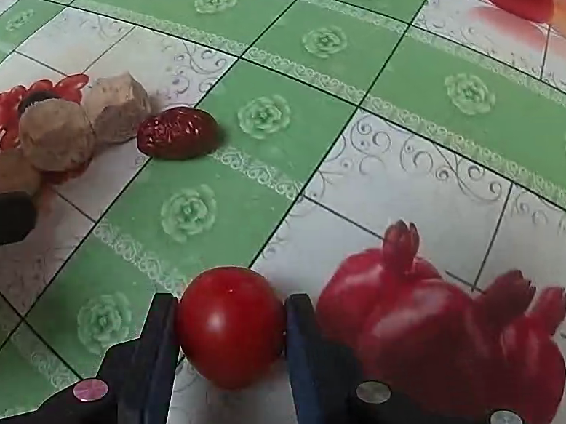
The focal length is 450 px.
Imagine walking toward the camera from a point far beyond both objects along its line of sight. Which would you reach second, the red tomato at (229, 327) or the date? the red tomato
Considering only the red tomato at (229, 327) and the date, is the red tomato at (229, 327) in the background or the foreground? the foreground
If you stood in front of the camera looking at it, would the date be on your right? yes
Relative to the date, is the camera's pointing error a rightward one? yes
